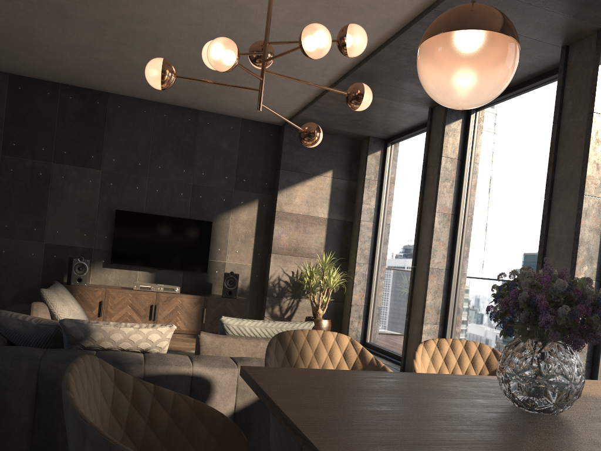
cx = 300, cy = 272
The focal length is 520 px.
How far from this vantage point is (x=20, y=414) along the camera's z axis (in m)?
2.13

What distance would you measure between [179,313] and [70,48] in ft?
10.6

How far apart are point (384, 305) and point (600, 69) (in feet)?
13.0

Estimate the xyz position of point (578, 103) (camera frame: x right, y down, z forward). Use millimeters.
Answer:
(2090, -1273, 3898)

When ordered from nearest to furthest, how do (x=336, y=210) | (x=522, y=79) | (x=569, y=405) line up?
(x=569, y=405), (x=522, y=79), (x=336, y=210)

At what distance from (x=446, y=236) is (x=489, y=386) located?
4.14 m

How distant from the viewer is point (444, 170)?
5.55 meters

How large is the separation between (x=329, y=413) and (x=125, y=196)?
20.8 ft

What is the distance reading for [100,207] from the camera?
6.77 m

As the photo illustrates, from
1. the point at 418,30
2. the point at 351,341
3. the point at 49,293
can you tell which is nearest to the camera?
the point at 351,341

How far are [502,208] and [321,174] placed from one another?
10.2 ft

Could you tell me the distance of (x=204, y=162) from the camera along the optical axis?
23.5ft

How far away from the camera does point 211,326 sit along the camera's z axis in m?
6.78

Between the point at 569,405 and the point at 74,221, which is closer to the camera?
the point at 569,405

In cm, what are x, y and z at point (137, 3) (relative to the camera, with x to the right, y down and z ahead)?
(-132, -219, 421)

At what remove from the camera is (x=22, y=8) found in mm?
4525

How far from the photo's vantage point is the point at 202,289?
7.23 m

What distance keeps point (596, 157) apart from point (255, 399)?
305 centimetres

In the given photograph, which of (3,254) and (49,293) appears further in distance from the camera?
(3,254)

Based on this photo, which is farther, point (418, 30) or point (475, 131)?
point (475, 131)

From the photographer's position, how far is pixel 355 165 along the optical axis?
7.65 metres

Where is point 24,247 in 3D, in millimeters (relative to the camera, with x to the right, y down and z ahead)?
(-3474, -321, 6520)

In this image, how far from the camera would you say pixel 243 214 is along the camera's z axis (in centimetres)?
737
